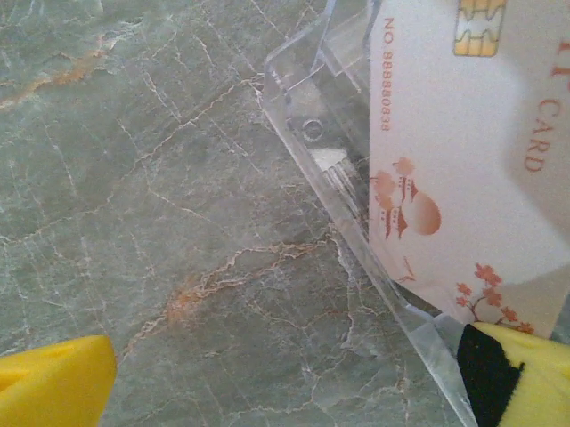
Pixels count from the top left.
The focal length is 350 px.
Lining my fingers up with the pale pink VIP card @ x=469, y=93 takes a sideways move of 37 millimetres right.
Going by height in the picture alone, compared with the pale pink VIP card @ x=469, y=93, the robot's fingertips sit lower.
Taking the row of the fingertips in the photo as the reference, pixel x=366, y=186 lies above it.
